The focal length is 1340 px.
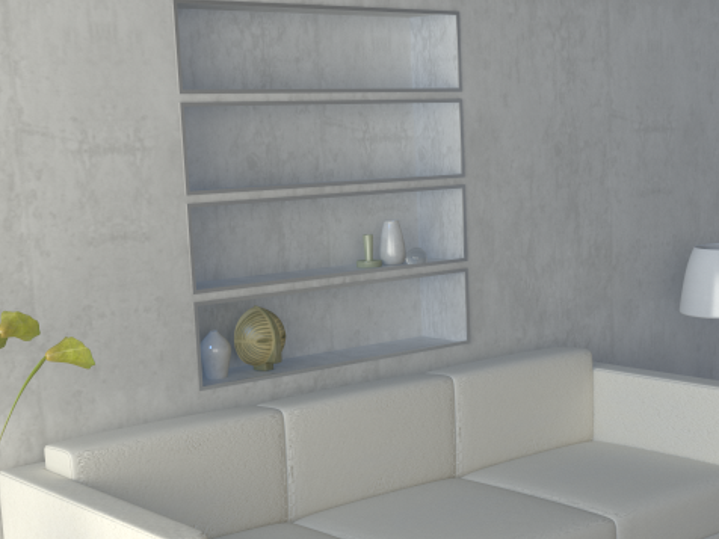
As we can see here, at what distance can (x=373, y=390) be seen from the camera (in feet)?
11.7

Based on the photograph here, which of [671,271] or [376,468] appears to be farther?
[671,271]

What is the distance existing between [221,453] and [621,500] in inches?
40.2

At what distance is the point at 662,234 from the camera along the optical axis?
4583mm

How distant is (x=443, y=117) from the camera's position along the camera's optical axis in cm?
405

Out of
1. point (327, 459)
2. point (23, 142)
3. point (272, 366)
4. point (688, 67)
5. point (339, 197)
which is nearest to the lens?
point (23, 142)

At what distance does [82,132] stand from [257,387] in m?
0.81

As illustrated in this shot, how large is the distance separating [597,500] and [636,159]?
1485 mm

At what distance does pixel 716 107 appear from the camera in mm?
4719

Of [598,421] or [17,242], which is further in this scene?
[598,421]

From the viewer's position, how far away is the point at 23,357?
323cm

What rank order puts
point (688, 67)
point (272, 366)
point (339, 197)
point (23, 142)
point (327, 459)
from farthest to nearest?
point (688, 67) > point (339, 197) > point (272, 366) > point (327, 459) > point (23, 142)

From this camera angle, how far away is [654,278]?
4.58 m

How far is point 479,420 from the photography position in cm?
379

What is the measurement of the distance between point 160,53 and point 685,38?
2.01 metres

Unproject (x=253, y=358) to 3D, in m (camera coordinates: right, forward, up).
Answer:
(-0.29, 3.71, -0.25)

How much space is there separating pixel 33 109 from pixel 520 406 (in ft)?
5.19

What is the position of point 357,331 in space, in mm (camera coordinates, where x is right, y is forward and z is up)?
(-5, 4082, -188)

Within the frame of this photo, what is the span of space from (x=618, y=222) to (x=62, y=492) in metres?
2.22

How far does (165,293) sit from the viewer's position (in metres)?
3.44

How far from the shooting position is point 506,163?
412 centimetres

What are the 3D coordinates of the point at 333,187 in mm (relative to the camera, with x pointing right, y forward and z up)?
(-69, 3735, 223)

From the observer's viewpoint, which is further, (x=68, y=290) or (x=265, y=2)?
(x=265, y=2)
